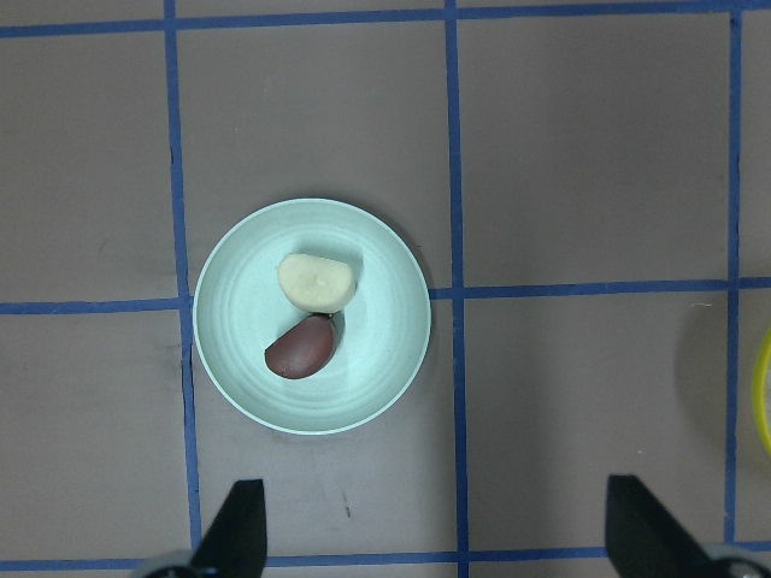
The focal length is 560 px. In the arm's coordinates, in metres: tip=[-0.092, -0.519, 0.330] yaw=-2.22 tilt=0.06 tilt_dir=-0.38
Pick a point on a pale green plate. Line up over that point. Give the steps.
Pale green plate: at (393, 325)
Where the gripper would land: (409, 338)
Gap right in the picture ~ -0.014 m
Gap up in the picture ~ 0.010 m
Picture right, in the arm's axes = (cos(yaw), sin(yaw)) = (cos(-2.22), sin(-2.22)) = (-0.605, -0.797)
Picture up, in the arm's axes = (-sin(yaw), cos(yaw)) = (0.797, -0.605)
Move = gap right * picture right + gap up * picture up = -0.014 * (-0.605, -0.797) + 0.010 * (0.797, -0.605) = (0.016, 0.005) m
Target = tip + move = (-0.092, -0.519) + (0.016, 0.005) = (-0.076, -0.514) m
Length of the move = sqrt(0.016**2 + 0.005**2) = 0.017 m
Already lined up (within 0.02 m)? 0.017 < 0.02, so yes
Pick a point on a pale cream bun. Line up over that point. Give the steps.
Pale cream bun: at (317, 281)
Where the gripper would land: (409, 338)
Gap right in the picture ~ -0.074 m
Gap up in the picture ~ 0.050 m
Picture right, in the arm's axes = (cos(yaw), sin(yaw)) = (cos(-2.22), sin(-2.22)) = (-0.605, -0.797)
Picture up, in the arm's axes = (-sin(yaw), cos(yaw)) = (0.797, -0.605)
Move = gap right * picture right + gap up * picture up = -0.074 * (-0.605, -0.797) + 0.050 * (0.797, -0.605) = (0.085, 0.029) m
Target = tip + move = (-0.092, -0.519) + (0.085, 0.029) = (-0.007, -0.490) m
Length of the move = sqrt(0.085**2 + 0.029**2) = 0.090 m
Already lined up (within 0.02 m)? 0.090 >= 0.02, so no
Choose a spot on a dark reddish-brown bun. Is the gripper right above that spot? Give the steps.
Dark reddish-brown bun: at (300, 347)
Where the gripper would land: (409, 338)
Gap right in the picture ~ -0.088 m
Gap up in the picture ~ -0.003 m
Picture right, in the arm's axes = (cos(yaw), sin(yaw)) = (cos(-2.22), sin(-2.22)) = (-0.605, -0.797)
Picture up, in the arm's axes = (-sin(yaw), cos(yaw)) = (0.797, -0.605)
Move = gap right * picture right + gap up * picture up = -0.088 * (-0.605, -0.797) + (-0.003) * (0.797, -0.605) = (0.051, 0.072) m
Target = tip + move = (-0.092, -0.519) + (0.051, 0.072) = (-0.041, -0.447) m
Length of the move = sqrt(0.051**2 + 0.072**2) = 0.088 m
Lined up (within 0.02 m)? 0.088 >= 0.02, so no
